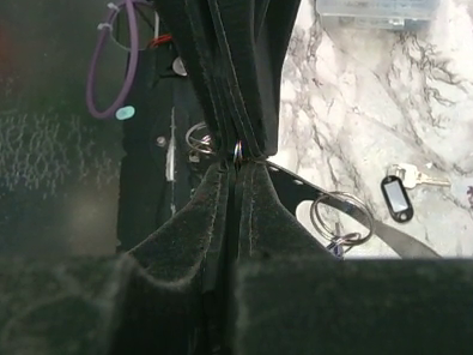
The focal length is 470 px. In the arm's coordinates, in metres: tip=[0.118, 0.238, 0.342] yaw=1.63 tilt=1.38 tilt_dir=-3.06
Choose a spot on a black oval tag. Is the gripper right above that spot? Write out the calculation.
Black oval tag: at (399, 196)
Where the gripper would land: (313, 302)
Gap right in the image ≈ 0.092 m
Gap up in the image ≈ 0.095 m
Image right, in the arm's axes = (cos(yaw), sin(yaw)) = (cos(1.63), sin(1.63)) = (-0.059, 0.998)
Image up, in the arm's axes = (-sin(yaw), cos(yaw)) = (-0.998, -0.059)
Move = gap right · image right + gap up · image up = 0.092 · (-0.059, 0.998) + 0.095 · (-0.998, -0.059) = (-0.100, 0.086) m
New position = tip + move = (0.118, 0.238) + (-0.100, 0.086) = (0.018, 0.324) m
Length of the move = √((-0.100)² + 0.086²) = 0.132 m
Lined up (within 0.02 m)? 0.132 ≥ 0.02, so no
